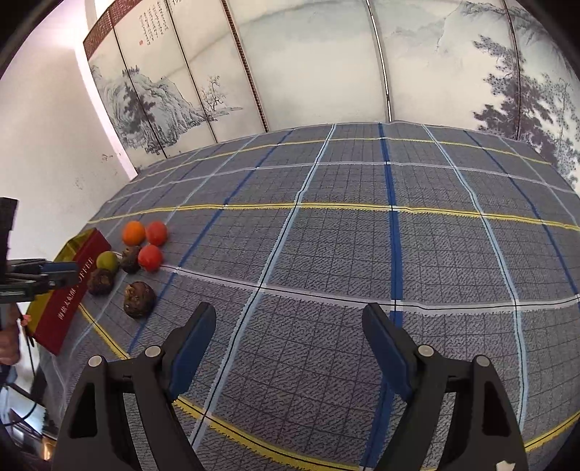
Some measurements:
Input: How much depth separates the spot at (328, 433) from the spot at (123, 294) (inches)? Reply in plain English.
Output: Approximately 4.9 inches.
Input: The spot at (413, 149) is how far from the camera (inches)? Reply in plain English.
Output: The camera is 11.4 inches from the spot at (413, 149).
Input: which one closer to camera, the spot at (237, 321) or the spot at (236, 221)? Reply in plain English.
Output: Should be the spot at (237, 321).
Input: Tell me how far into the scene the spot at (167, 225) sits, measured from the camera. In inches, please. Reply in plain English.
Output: 11.7 inches from the camera.
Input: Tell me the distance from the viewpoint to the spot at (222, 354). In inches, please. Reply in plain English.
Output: It's about 5.5 inches away.
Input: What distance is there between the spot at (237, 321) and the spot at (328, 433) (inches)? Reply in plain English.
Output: Somewhere around 4.0 inches.
